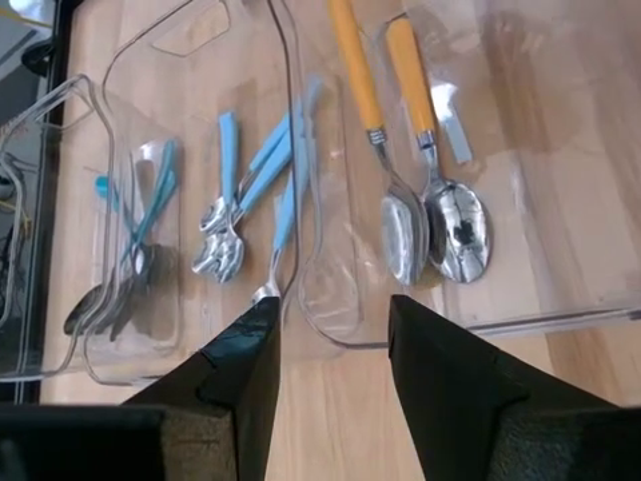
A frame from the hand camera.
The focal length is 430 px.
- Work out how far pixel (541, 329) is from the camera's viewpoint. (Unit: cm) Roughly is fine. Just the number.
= 25
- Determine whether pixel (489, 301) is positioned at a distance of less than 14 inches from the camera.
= yep
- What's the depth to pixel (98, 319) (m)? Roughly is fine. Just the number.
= 0.42
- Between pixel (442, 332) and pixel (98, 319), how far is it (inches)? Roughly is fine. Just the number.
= 17
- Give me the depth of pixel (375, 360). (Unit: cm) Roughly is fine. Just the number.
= 29
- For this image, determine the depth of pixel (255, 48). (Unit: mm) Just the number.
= 406
